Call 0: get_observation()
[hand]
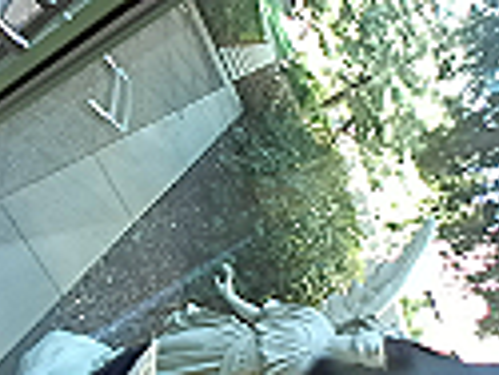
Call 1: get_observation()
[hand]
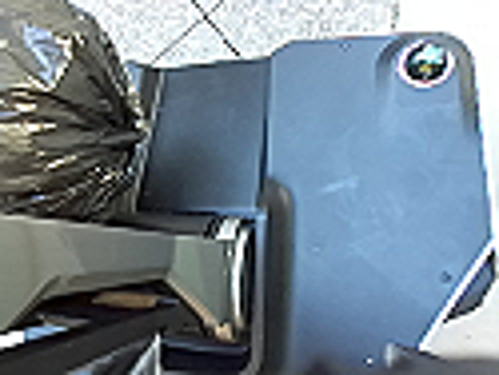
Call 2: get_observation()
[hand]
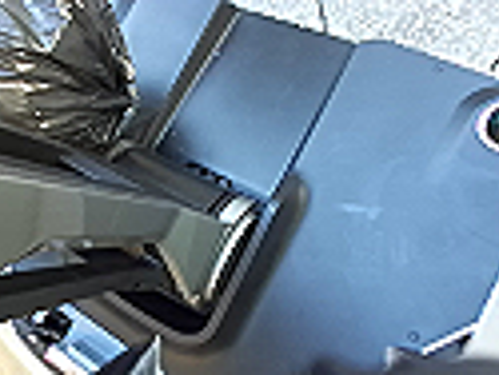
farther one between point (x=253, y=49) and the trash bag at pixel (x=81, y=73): point (x=253, y=49)
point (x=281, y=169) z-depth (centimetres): 45.3
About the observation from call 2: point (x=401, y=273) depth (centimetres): 38.9
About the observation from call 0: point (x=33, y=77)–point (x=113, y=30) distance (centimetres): 20.3
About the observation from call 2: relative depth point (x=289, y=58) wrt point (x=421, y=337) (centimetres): 11.4
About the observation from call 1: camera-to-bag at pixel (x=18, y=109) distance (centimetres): 24.2
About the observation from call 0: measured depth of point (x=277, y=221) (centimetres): 53.1
